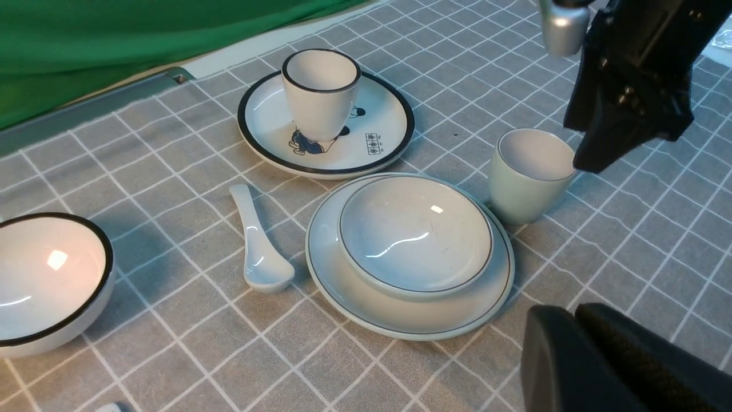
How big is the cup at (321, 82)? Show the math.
Physical size ≈ 9.3 cm
Endpoints: (321, 49), (321, 141)
Size in the image = 141 − 49 = 92 px
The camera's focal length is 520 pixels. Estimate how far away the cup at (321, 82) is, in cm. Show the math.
Distance = focal length × physical size ÷ size in the image = 520 × 9.3 ÷ 92 = 52.6 cm
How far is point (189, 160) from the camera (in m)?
0.520
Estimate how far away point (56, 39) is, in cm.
52.2
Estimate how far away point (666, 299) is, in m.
0.463
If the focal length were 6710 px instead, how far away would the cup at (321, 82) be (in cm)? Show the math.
Distance = focal length × physical size ÷ size in the image = 6710 × 9.3 ÷ 92 = 678.3 cm
